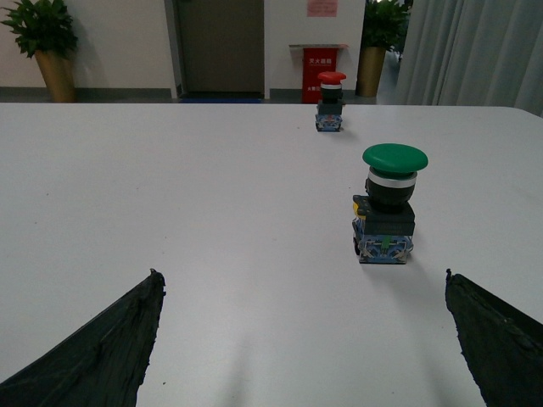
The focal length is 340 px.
I need to know: is the surface at 70,275 over 0.1 m from the camera?
[A] Yes [B] No
A

What's the depth to the surface at 289,283?
[A] 0.108 m [B] 0.227 m
B

How far apart are the surface at 188,131 and the surface at 198,136 in real space, point to point?
[A] 0.019 m [B] 0.031 m
B

So how far away from us is the surface at 170,239 in this picture?
[A] 0.490 m [B] 0.892 m [C] 0.269 m [D] 1.624 m
C

Let me know the depth of the surface at 188,131.
[A] 0.201 m [B] 0.492 m [C] 0.314 m
B

What's the range from the camera to the surface at 520,197?
[A] 0.328 m [B] 0.178 m [C] 0.605 m
A

Could you check if the surface at 447,85 is closer to the camera than 0.79 m?
[A] No [B] Yes
A

